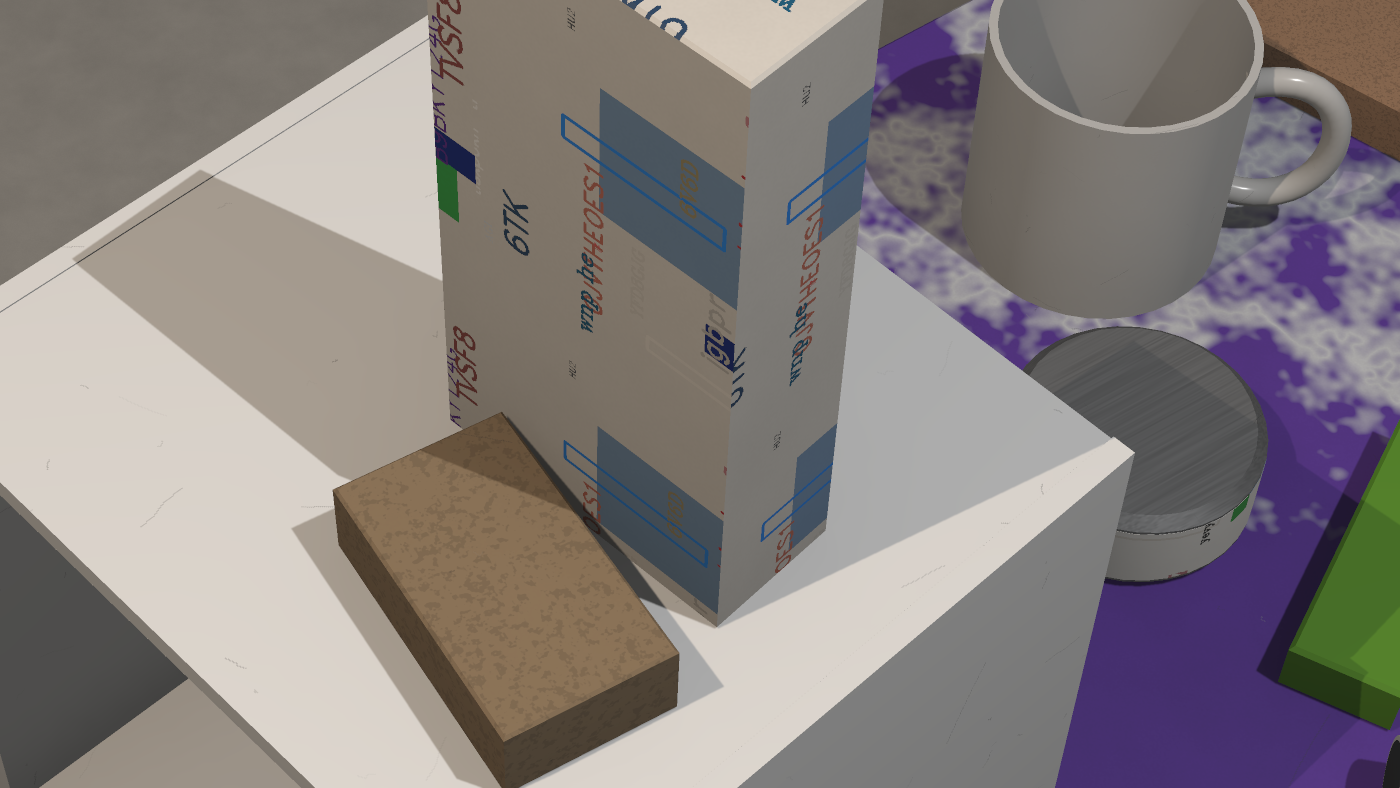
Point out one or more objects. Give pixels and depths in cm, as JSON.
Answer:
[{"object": "box", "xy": [506, 601], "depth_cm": 67.1}]

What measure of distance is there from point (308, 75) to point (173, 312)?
1580 mm

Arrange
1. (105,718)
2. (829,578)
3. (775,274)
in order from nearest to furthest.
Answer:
(775,274) < (829,578) < (105,718)

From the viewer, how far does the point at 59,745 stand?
89.2 cm

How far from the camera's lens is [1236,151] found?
1003mm

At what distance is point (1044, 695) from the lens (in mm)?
797

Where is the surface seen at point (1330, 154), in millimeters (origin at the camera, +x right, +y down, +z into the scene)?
(216, -82, 1020)

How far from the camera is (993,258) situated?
1039 mm

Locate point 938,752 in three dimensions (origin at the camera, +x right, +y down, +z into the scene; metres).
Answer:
(0.061, 0.091, 0.760)

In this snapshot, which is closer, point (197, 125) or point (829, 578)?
point (829, 578)

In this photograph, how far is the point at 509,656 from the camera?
662 millimetres

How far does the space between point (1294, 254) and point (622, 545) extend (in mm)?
428

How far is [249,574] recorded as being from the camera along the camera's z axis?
27.65 inches

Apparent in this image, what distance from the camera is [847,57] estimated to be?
0.58 meters

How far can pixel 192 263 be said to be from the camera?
0.76 meters

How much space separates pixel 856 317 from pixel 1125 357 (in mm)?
243

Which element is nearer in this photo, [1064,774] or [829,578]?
[829,578]

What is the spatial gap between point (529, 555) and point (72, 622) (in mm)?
229
